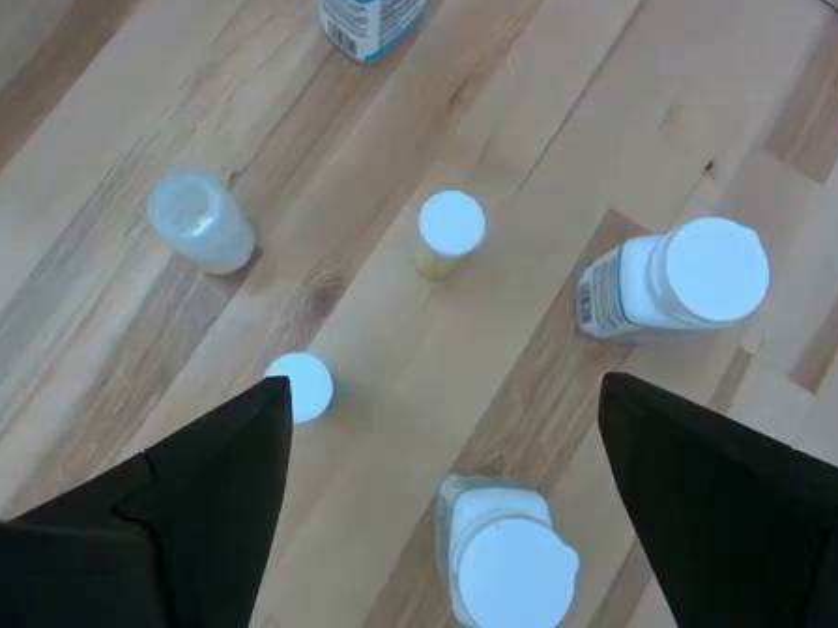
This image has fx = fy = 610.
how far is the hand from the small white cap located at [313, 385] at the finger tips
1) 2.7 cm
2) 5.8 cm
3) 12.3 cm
3
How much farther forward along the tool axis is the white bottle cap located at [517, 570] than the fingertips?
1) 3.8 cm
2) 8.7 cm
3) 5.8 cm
3
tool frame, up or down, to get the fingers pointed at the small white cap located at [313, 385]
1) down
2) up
1
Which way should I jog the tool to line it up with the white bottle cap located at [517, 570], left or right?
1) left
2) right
2
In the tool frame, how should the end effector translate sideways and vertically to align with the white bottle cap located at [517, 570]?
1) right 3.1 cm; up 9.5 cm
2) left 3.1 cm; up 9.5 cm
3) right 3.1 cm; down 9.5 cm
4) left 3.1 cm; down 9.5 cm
3
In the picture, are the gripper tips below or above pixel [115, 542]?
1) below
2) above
2
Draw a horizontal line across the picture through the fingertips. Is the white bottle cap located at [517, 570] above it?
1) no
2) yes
1
